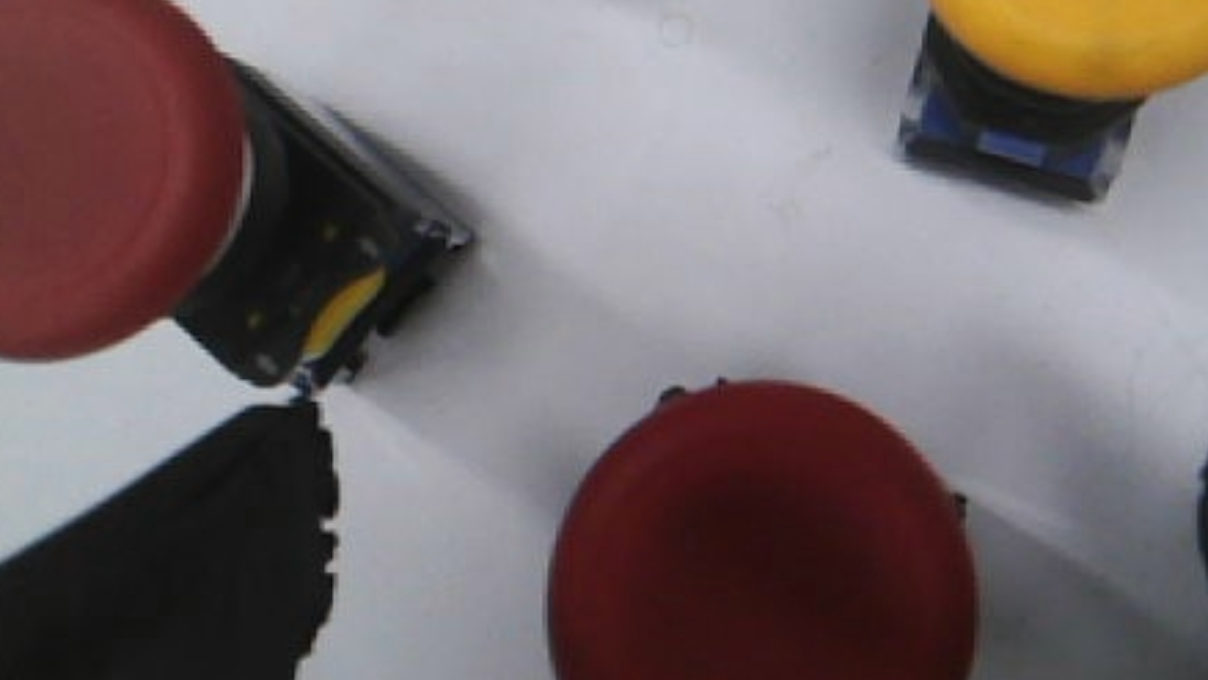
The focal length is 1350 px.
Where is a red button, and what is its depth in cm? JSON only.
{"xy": [763, 587], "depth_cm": 11.8}
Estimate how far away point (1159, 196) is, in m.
0.196
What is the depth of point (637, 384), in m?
0.196
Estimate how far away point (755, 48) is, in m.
0.204
